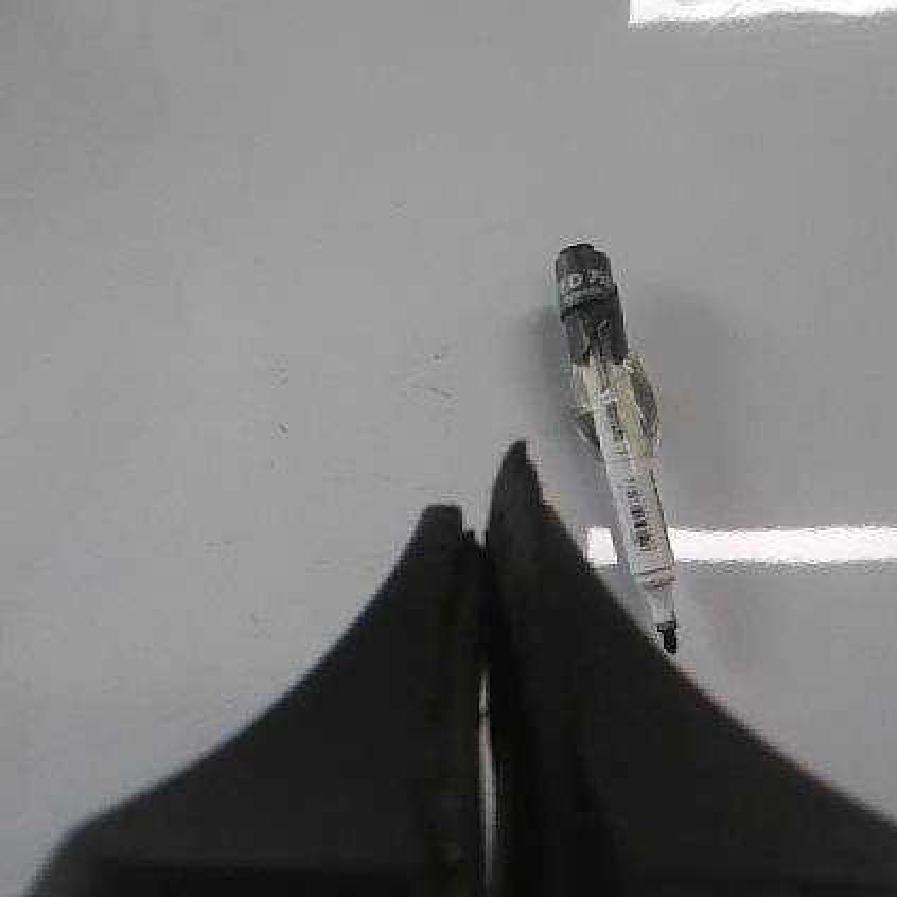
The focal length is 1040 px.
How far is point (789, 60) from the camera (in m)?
0.406
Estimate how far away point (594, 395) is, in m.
0.350
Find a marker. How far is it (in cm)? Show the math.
Position in the image: (611, 389)
Opposite edges: (582, 245), (660, 634)
Apparent size = √((660 − 582)² + (634 − 245)²) = 397 px
True size ≈ 13.2 cm
Distance from the camera = focal length × true size ÷ apparent size = 1040 × 13.2 ÷ 397 = 34.6 cm
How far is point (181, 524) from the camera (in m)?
0.366
